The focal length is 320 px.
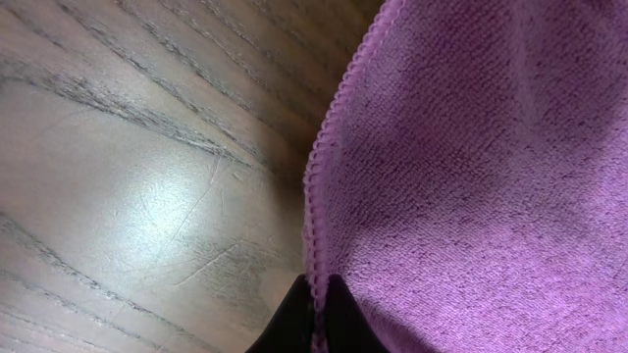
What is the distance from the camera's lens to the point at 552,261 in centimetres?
14.3

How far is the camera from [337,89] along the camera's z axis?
0.318ft

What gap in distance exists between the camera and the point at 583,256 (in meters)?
0.143

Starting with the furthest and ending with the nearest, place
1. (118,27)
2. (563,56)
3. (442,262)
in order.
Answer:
(442,262)
(563,56)
(118,27)

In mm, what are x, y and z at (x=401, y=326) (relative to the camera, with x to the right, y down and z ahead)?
(38, 66, 141)

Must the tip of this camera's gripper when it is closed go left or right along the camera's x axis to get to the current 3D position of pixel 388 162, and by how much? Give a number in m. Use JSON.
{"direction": "right", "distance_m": 0.026}

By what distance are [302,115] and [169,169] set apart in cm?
4.6

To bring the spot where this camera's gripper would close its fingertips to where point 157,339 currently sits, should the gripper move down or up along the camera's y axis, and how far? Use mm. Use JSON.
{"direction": "down", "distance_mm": 32}

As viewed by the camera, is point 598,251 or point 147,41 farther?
point 598,251

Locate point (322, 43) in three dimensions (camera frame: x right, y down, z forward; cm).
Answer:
(0.2, -3.8, 9.1)

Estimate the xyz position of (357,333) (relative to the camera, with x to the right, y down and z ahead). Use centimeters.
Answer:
(0.8, 3.0, 6.0)

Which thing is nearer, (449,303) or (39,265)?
(39,265)

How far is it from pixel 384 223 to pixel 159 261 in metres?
0.084

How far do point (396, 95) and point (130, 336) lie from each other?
137 millimetres

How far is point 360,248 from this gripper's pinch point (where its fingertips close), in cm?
3.5

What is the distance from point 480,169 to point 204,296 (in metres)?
0.115

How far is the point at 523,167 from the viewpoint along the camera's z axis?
0.122 m

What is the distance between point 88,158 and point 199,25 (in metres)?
0.053

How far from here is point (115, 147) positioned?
0.097 m

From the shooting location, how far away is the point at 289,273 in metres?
0.121

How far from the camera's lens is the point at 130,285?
116mm

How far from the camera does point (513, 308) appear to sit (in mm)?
151

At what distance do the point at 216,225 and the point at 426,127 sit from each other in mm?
80

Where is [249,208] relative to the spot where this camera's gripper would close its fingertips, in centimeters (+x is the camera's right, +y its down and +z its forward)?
(-2.2, -2.3, 1.3)

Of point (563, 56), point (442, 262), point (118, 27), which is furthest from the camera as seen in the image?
point (442, 262)

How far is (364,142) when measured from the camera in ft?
0.362

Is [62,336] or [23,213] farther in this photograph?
[62,336]
